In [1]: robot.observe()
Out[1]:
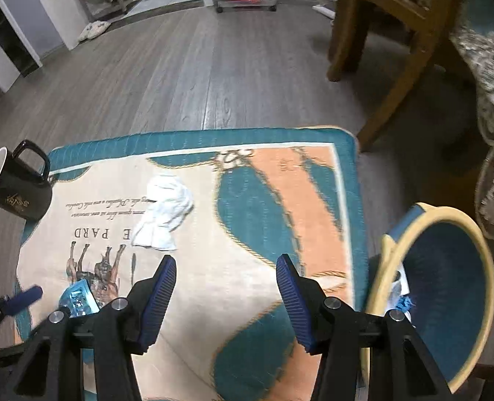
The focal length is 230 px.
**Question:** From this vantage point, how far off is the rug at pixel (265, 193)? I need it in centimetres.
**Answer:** 25.1 cm.

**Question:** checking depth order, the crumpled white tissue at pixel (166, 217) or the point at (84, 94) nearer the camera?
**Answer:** The crumpled white tissue at pixel (166, 217).

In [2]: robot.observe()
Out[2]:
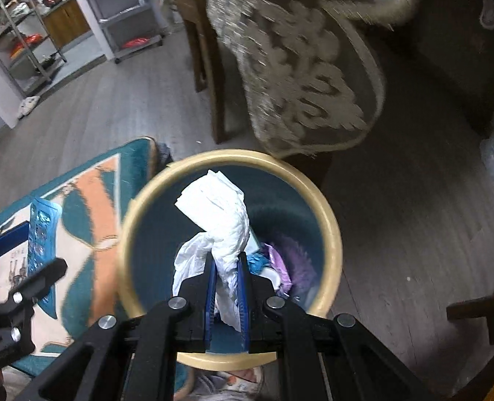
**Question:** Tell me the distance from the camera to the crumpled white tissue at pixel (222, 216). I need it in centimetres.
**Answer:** 14.0 cm.

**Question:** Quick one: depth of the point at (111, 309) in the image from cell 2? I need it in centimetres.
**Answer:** 23.3 cm.

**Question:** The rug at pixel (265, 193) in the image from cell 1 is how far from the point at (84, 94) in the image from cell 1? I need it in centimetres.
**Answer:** 100.1 cm.

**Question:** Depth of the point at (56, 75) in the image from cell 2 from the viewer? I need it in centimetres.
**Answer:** 137.7 cm.

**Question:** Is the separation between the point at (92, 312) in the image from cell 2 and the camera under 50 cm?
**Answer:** Yes.

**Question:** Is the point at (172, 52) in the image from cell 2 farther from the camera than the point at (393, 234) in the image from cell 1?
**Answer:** Yes.

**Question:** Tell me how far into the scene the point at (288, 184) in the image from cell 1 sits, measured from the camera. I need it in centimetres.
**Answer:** 25.3 cm.

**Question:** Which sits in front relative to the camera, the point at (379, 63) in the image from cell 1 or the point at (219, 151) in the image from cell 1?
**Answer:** The point at (219, 151) in the image from cell 1.

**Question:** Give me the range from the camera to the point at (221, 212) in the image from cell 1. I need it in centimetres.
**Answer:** 24.6 cm.

